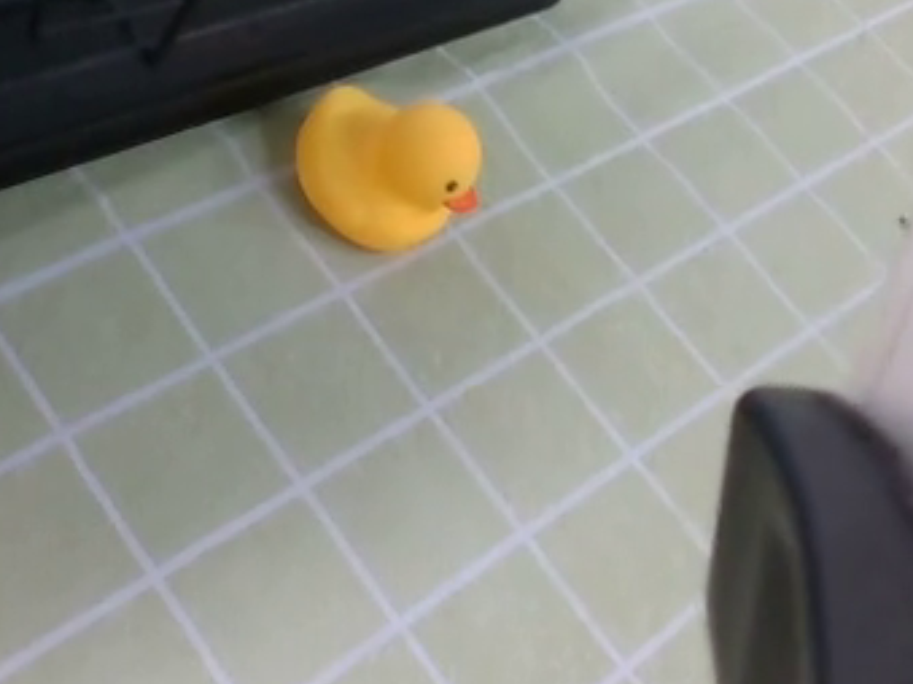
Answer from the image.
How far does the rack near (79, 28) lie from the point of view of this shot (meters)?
about 0.454 m

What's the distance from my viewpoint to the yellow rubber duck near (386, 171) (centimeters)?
about 45.6 cm

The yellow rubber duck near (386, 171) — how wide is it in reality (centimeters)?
about 5.2 cm

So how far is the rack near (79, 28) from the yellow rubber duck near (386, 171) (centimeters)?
about 9.5 cm

